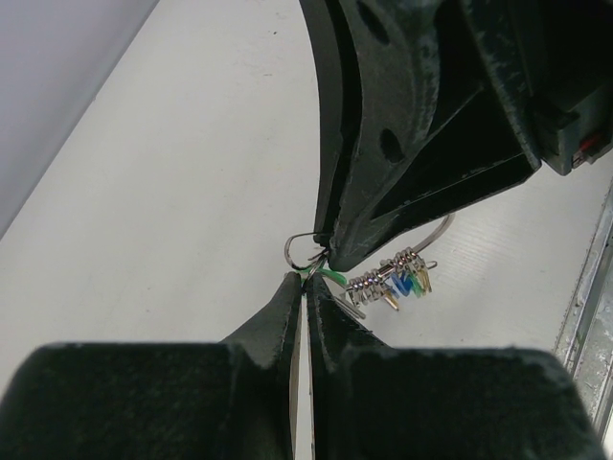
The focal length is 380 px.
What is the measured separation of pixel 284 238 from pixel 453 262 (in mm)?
179

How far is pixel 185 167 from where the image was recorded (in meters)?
0.501

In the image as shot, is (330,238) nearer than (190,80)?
Yes

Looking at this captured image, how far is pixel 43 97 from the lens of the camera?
0.566 meters

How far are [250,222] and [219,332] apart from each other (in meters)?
0.128

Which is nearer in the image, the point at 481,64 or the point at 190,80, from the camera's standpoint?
the point at 481,64

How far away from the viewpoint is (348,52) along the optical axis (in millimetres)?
85

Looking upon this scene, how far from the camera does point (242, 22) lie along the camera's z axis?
0.561 metres

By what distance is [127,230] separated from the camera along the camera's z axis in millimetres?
494

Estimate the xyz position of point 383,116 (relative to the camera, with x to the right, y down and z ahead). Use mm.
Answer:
(17, -25, 81)

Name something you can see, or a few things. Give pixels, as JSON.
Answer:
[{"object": "keyring", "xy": [438, 230]}, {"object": "green tag", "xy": [333, 275]}]

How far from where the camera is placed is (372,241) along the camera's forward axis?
144 millimetres

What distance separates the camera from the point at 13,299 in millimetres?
513

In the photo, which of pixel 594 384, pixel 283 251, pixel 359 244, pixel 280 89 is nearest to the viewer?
pixel 359 244

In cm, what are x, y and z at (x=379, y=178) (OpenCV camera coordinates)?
(1.9, -1.4, 9.8)

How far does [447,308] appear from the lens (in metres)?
0.352

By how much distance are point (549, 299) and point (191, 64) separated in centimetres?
55.2

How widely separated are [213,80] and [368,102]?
1.691 feet
